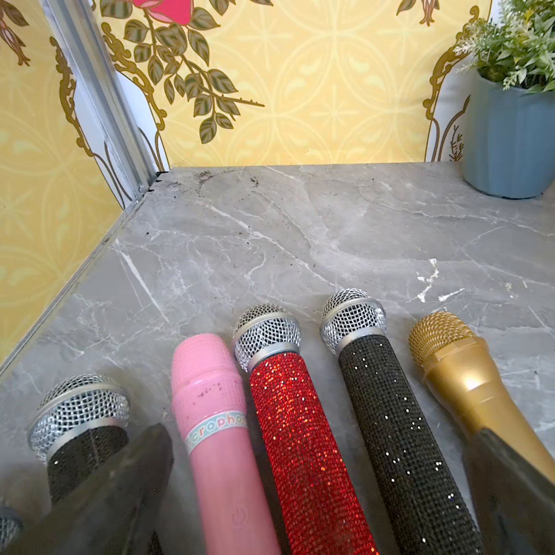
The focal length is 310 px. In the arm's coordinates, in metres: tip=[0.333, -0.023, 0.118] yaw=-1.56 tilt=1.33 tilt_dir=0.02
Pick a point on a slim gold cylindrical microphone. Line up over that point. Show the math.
Slim gold cylindrical microphone: pixel (453, 359)
Going straight down, the gripper lands at: (320, 518)
Gap right in the image ≈ 0.087 m
Gap up in the image ≈ 0.074 m
Image right, in the arm's axes = (cos(yaw), sin(yaw)) = (cos(-1.56), sin(-1.56)) = (0.011, -1.000)
Image up, in the arm's axes = (-sin(yaw), cos(yaw)) = (1.000, 0.011)
Move = gap right × image right + gap up × image up = 0.087 × (0.011, -1.000) + 0.074 × (1.000, 0.011) = (0.075, -0.086) m
New position = tip + move = (0.333, -0.023) + (0.075, -0.086) = (0.408, -0.109) m
Length of the move = √(0.075² + (-0.086)²) = 0.114 m
Lined up before the move (within 0.02 m)? 0.114 ≥ 0.02, so no
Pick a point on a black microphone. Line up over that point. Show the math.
Black microphone: pixel (432, 521)
Going straight down, the gripper lands at: (320, 518)
Gap right in the image ≈ 0.052 m
Gap up in the image ≈ -0.003 m
Image right, in the arm's axes = (cos(yaw), sin(yaw)) = (cos(-1.56), sin(-1.56)) = (0.011, -1.000)
Image up, in the arm's axes = (-sin(yaw), cos(yaw)) = (1.000, 0.011)
Move = gap right × image right + gap up × image up = 0.052 × (0.011, -1.000) + (-0.003) × (1.000, 0.011) = (-0.002, -0.052) m
New position = tip + move = (0.333, -0.023) + (-0.002, -0.052) = (0.331, -0.075) m
Length of the move = √((-0.002)² + (-0.052)²) = 0.052 m
Lined up before the move (within 0.02 m)? 0.052 ≥ 0.02, so no
